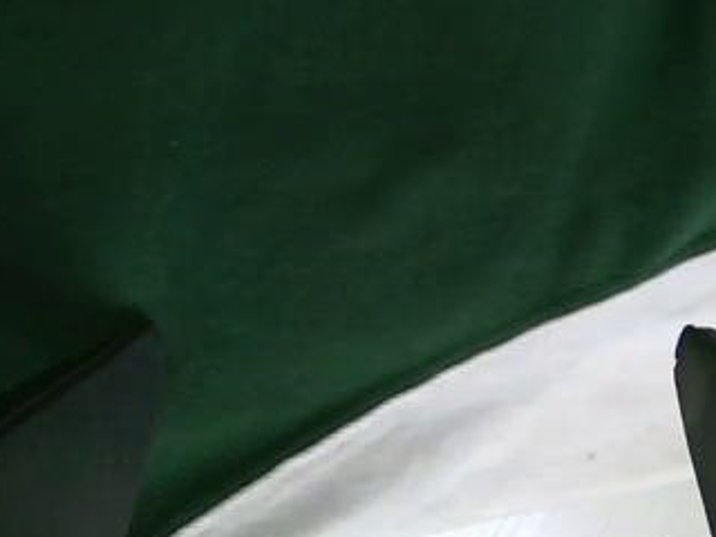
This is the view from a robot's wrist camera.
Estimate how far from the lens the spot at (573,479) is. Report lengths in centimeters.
24.1 centimeters

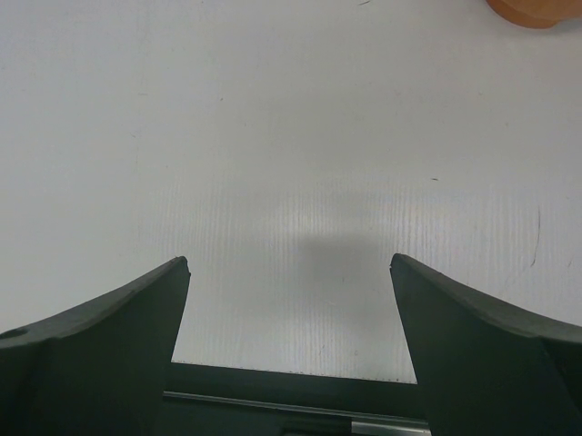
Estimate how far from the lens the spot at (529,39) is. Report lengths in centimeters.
31.1 centimeters

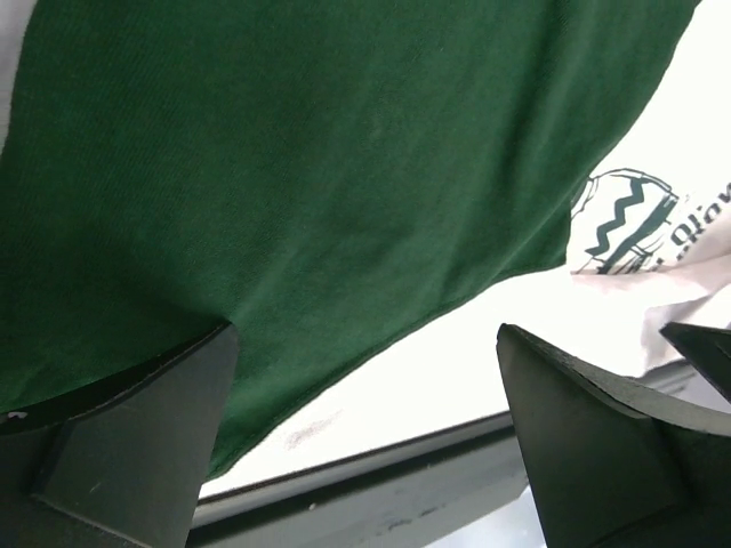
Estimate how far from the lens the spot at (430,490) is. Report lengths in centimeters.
33.6 centimeters

